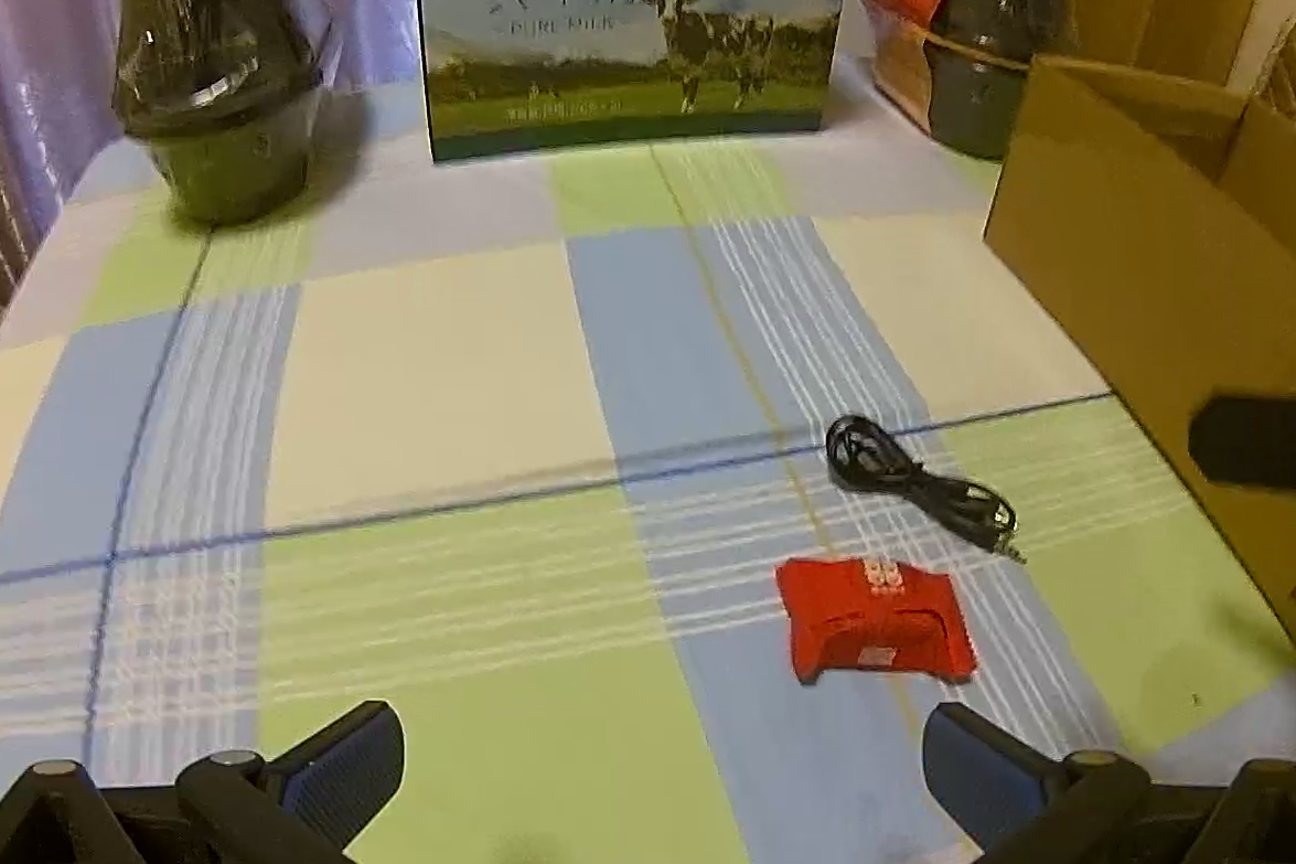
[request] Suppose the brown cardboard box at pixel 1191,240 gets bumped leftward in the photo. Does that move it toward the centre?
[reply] yes
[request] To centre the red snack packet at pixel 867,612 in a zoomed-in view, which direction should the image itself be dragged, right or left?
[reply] left
